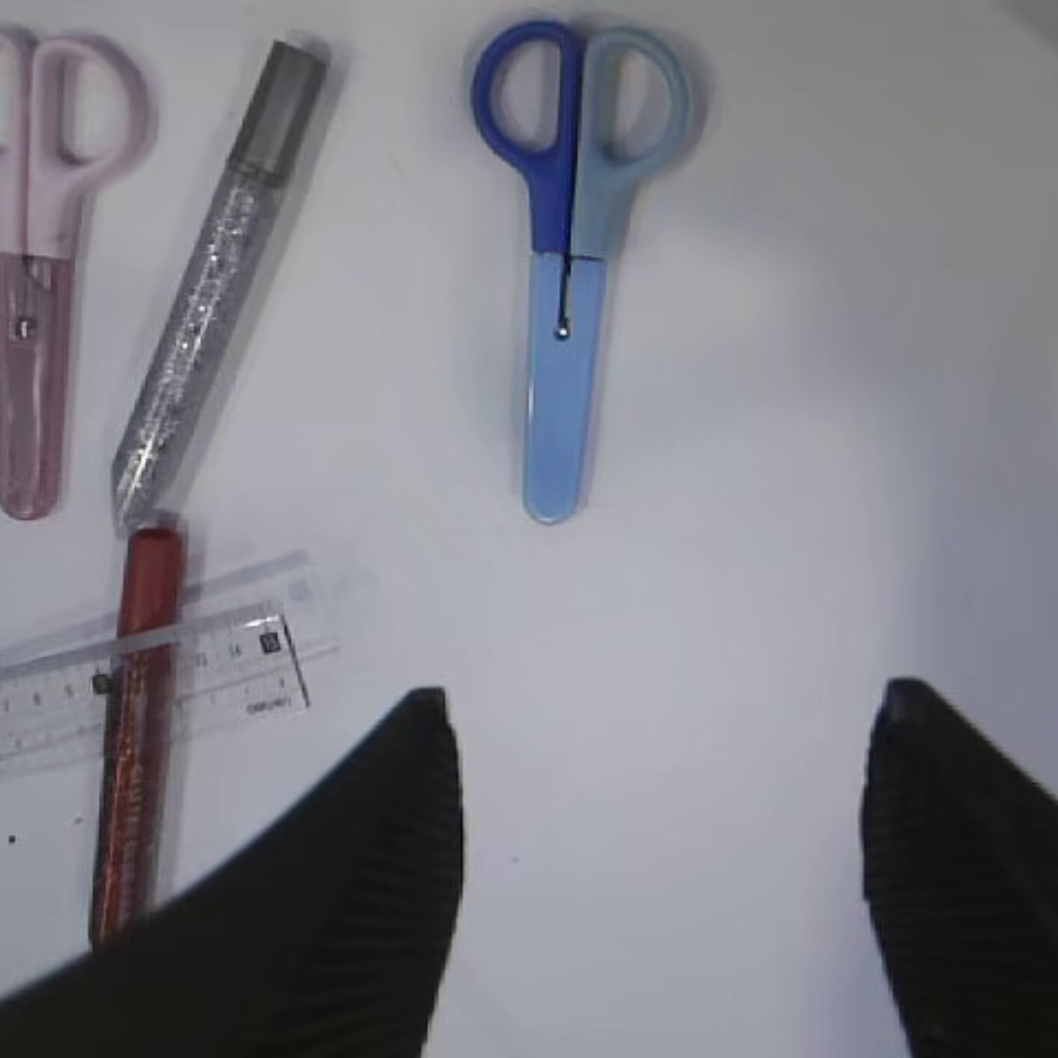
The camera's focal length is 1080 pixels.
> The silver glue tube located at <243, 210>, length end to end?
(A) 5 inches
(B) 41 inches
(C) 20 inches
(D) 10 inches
A
